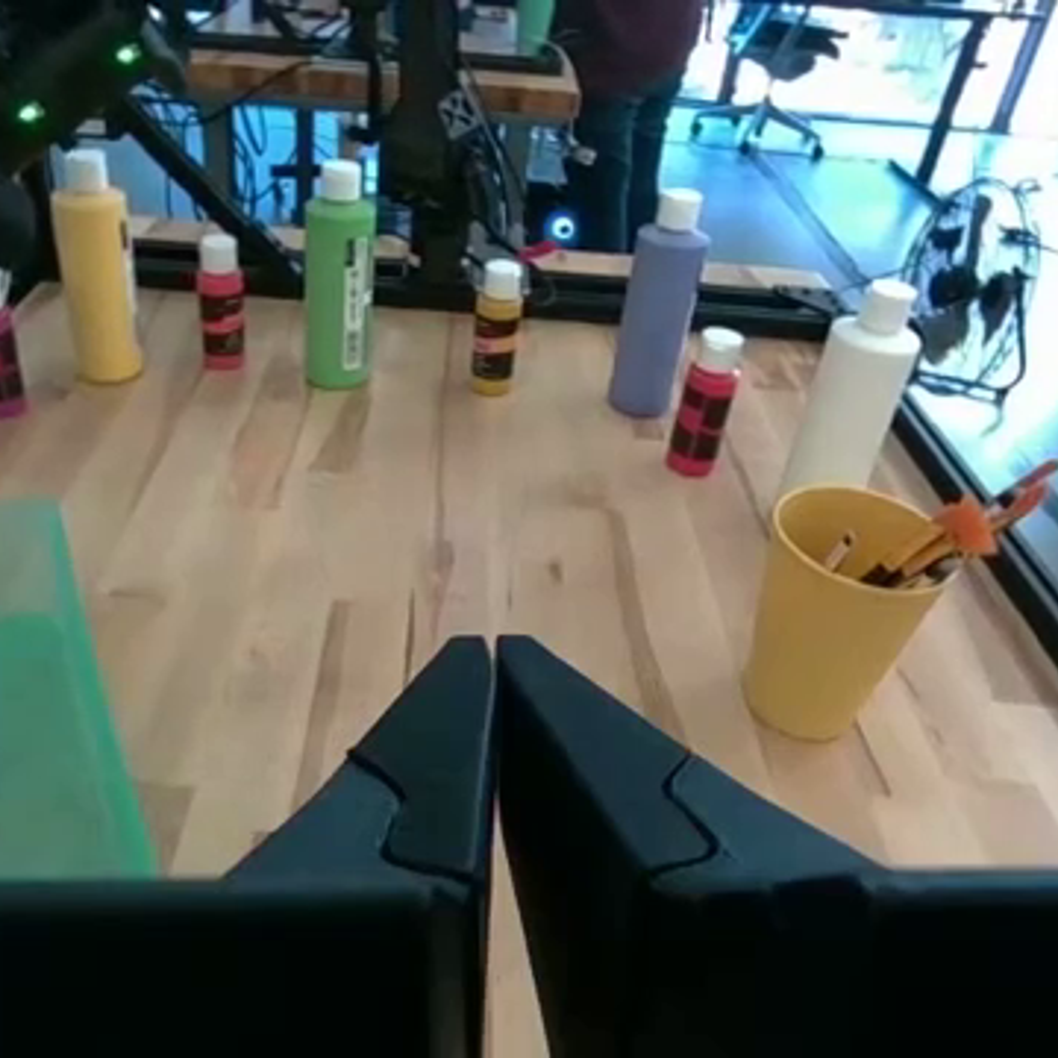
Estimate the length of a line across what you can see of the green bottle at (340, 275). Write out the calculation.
True size ≈ 15.9 cm
Edge pixels: (340, 163), (340, 386)
Apparent size = 386 - 163 = 223 px
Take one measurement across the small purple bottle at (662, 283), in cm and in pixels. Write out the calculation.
True size ≈ 16.6 cm
Edge pixels: (633, 416), (684, 190)
Apparent size = √((684 - 633)² + (416 - 190)²) = 232 px
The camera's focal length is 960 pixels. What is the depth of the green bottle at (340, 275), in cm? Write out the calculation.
Distance = focal length × true size / apparent size = 960 × 15.9 / 223 = 68.4 cm
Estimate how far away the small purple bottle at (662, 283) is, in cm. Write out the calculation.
Distance = focal length × true size / apparent size = 960 × 16.6 / 232 = 68.7 cm
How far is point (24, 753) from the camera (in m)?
0.434
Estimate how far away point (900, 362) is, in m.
0.534
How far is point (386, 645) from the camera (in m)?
0.508
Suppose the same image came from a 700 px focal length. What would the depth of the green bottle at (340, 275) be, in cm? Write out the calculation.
Distance = focal length × true size / apparent size = 700 × 15.9 / 223 = 49.9 cm
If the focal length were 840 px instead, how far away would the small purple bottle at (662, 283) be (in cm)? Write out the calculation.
Distance = focal length × true size / apparent size = 840 × 16.6 / 232 = 60.1 cm
